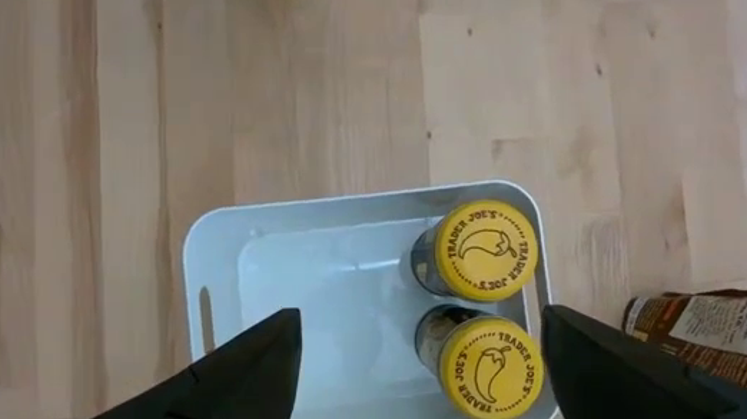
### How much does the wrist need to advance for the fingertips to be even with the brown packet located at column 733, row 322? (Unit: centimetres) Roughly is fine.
13 cm

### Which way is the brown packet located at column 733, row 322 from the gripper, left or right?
Right

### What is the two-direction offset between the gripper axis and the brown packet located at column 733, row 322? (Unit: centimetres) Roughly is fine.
Right by 19 cm, then down by 7 cm

